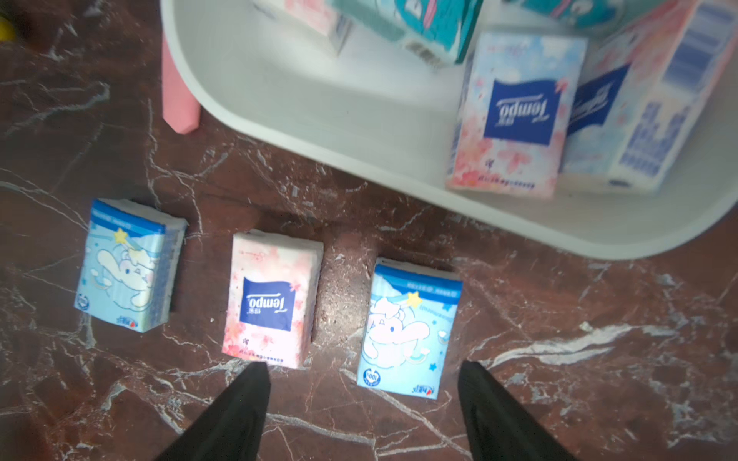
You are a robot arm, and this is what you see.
Along whichever side is longest, how long is the light blue cartoon pack seen at (416, 295) (centimeters)? Roughly is fine. -> approximately 7 cm
What's the z-distance of the light blue cartoon pack seen at (416, 295) from the camera (centimeters)? Roughly is fine. -> approximately 15 cm
Teleop here, how wide is the light blue cartoon pack seen at (416, 295) so I can set the jaws (centimeters)? Roughly is fine. -> approximately 5 cm
Range to the teal cartoon pack seen at (426, 26) (centimeters)? Roughly is fine. -> approximately 13 cm
